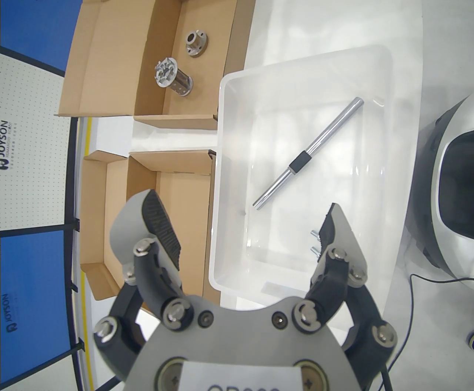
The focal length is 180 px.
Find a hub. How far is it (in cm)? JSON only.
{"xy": [196, 42], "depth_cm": 32.7}
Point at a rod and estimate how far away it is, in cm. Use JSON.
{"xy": [309, 152], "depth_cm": 26.7}
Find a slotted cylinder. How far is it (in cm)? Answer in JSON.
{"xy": [172, 75], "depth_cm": 31.0}
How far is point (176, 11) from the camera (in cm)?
36.1
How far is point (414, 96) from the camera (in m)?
0.211
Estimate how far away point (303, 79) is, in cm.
24.3
